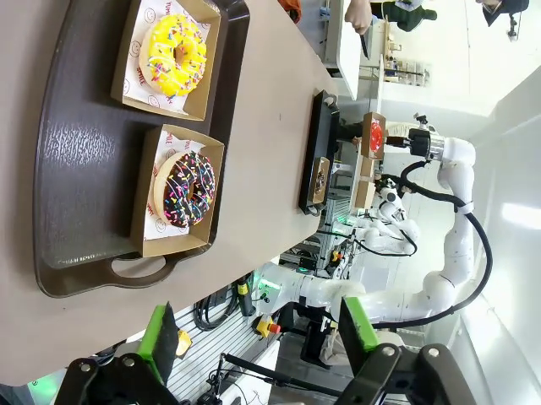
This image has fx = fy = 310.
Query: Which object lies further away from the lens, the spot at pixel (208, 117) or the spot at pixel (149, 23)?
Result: The spot at pixel (208, 117)
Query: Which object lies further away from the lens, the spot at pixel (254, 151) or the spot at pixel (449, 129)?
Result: The spot at pixel (449, 129)
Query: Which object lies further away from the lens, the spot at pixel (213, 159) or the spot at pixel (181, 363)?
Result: The spot at pixel (181, 363)
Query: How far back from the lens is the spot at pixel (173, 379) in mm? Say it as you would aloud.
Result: Six hundred ninety-four millimetres
